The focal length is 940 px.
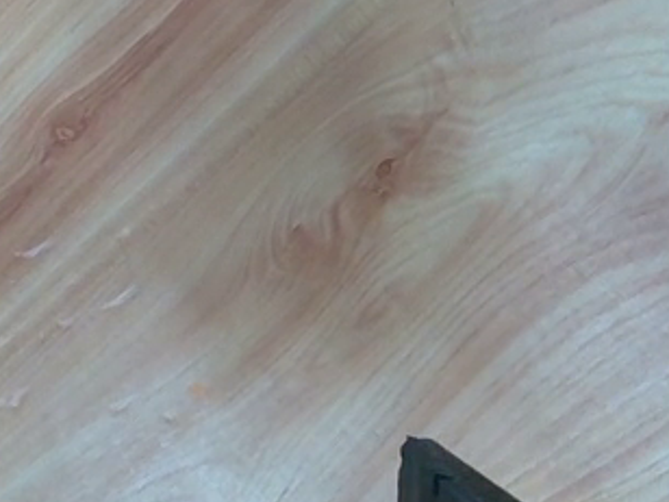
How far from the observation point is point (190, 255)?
0.676ft

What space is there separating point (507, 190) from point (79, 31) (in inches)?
3.82

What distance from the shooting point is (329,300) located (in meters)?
0.205

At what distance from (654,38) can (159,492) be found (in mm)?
142

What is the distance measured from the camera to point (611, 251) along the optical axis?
7.86 inches

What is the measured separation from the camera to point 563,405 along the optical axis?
204mm

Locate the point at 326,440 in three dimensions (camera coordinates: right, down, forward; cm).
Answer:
(-0.2, 4.3, 20.8)

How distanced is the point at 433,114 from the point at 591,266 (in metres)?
0.045

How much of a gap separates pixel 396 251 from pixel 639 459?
6.8 centimetres

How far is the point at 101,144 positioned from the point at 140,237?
2.2 centimetres

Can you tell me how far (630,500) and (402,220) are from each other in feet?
0.254

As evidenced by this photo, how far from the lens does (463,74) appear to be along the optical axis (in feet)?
0.649

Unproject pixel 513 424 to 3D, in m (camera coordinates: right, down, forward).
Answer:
(0.038, 0.038, 0.205)

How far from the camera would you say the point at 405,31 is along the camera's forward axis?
0.198m

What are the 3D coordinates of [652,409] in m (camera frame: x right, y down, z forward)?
(0.066, 0.034, 0.202)

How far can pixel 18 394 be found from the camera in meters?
0.212

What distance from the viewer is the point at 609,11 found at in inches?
7.67

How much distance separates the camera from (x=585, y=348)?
0.202 m
